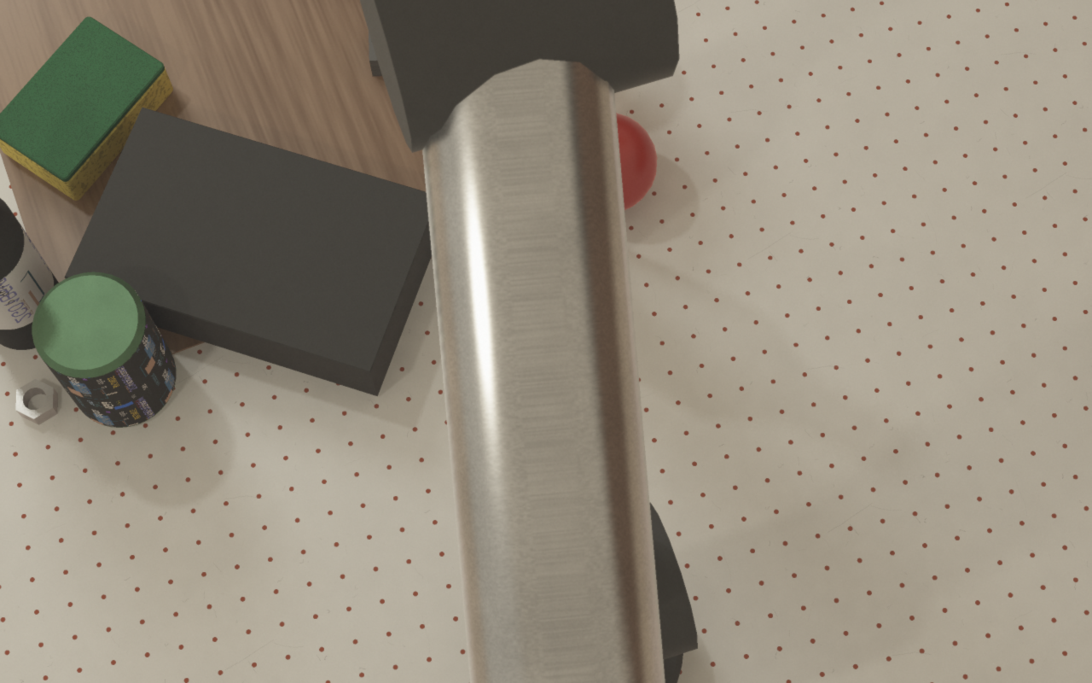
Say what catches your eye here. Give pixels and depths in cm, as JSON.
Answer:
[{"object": "nut", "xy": [32, 391], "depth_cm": 133.3}, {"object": "sponge", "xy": [82, 107], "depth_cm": 137.6}]

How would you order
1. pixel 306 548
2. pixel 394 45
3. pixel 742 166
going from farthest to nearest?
pixel 742 166, pixel 306 548, pixel 394 45

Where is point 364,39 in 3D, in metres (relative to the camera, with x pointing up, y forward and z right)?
(0.227, 1.436, -0.136)

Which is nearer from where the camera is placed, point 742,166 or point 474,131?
point 474,131

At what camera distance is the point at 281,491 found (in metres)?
1.312

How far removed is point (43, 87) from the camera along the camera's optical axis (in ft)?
4.535

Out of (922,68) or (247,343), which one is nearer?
(247,343)

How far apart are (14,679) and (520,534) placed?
2.365 feet

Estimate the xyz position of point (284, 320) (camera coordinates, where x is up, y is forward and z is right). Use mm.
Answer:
(14, 1302, -178)

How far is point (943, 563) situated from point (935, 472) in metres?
0.064

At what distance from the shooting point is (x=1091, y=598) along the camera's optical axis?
1276 millimetres

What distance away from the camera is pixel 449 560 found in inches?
50.91

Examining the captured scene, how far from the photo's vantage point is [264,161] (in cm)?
134.5

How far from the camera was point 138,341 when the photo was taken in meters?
1.236

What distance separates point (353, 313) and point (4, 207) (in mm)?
239

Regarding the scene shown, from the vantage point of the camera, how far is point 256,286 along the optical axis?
131.1 centimetres

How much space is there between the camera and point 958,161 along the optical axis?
54.86 inches

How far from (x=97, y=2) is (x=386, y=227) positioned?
1.041 feet
